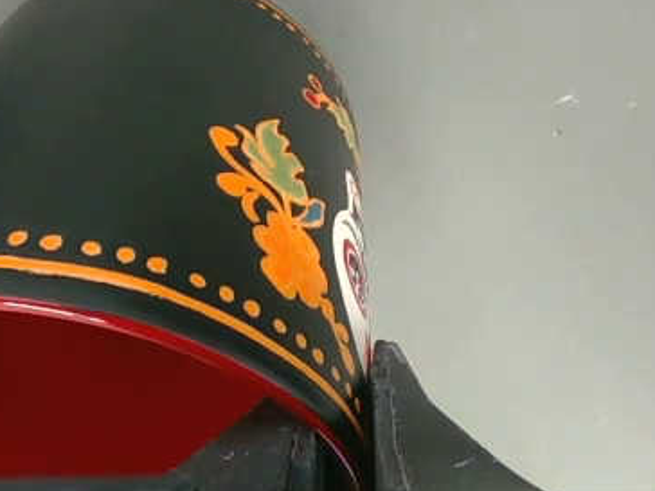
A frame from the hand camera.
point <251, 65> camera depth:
14.1 cm.
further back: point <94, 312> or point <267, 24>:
Point <267, 24>.
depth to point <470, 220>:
22.9 cm.
